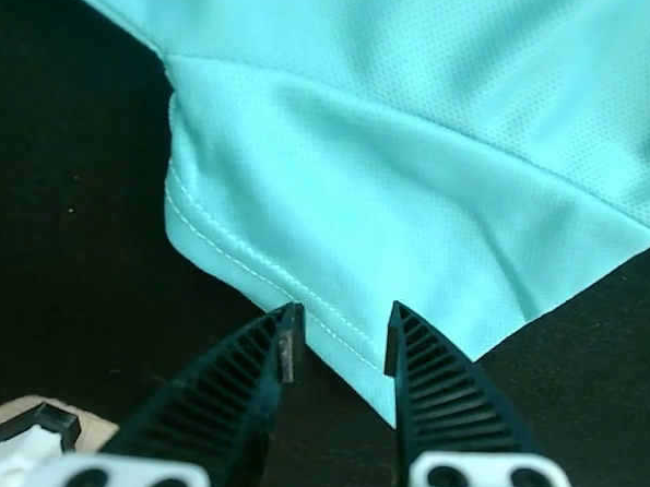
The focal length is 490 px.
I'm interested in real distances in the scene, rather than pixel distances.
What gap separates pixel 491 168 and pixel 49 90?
0.123 meters

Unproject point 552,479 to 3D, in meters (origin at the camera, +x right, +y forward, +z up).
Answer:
(0.034, 0.073, -0.035)

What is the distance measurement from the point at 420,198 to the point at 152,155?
0.257ft

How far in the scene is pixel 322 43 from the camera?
0.127 m

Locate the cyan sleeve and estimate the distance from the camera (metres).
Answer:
(332, 242), 0.142 metres

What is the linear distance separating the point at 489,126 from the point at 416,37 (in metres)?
0.031

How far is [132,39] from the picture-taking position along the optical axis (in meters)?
0.132

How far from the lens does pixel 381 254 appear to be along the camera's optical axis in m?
0.149

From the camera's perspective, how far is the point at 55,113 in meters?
0.138

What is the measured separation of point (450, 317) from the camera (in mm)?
160

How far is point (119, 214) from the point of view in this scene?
148 mm

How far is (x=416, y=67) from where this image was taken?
0.419 ft

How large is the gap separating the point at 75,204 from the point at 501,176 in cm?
12.4

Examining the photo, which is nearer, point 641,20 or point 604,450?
point 641,20

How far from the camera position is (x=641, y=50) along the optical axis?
5.14 inches

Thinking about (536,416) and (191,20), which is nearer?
(191,20)

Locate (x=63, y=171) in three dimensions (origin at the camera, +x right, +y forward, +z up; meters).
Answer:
(-0.075, 0.143, 0.021)

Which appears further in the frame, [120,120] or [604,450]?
[604,450]
